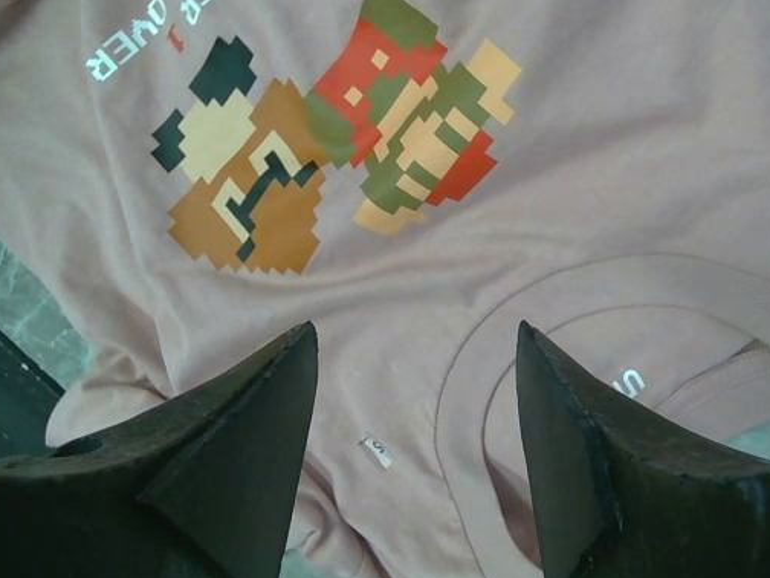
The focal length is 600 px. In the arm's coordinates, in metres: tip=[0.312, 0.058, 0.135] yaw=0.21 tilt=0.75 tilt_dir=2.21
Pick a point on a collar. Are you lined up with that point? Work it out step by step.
Collar: at (653, 315)
Going straight down, the gripper lands at: (527, 253)
Offset right in the image ≈ 0.053 m
Offset up in the image ≈ -0.023 m
Image right, in the arm's axes = (cos(yaw), sin(yaw)) = (cos(0.21), sin(0.21)) = (0.978, 0.208)
Image up, in the arm's axes = (-sin(yaw), cos(yaw)) = (-0.208, 0.978)
Move = offset right · image right + offset up · image up = 0.053 · (0.978, 0.208) + (-0.023) · (-0.208, 0.978) = (0.057, -0.011) m
New position = tip + move = (0.312, 0.058) + (0.057, -0.011) = (0.369, 0.047) m
Distance to move = √(0.057² + (-0.011)²) = 0.058 m
Lined up (within 0.02 m)? 0.058 ≥ 0.02, so no
